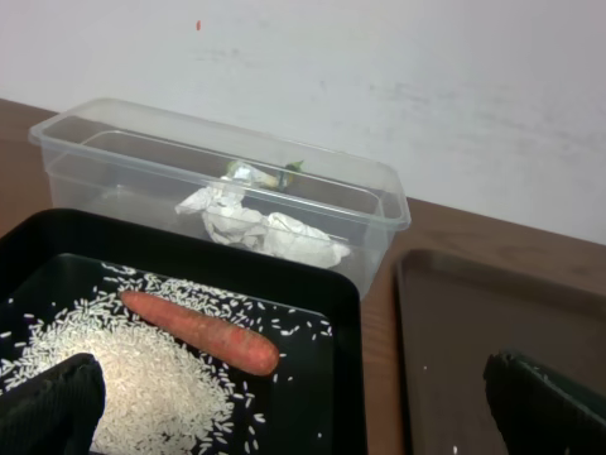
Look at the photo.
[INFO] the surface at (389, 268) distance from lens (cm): 45.5
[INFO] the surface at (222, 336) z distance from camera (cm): 28.2
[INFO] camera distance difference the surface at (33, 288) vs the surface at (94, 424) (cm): 22.1
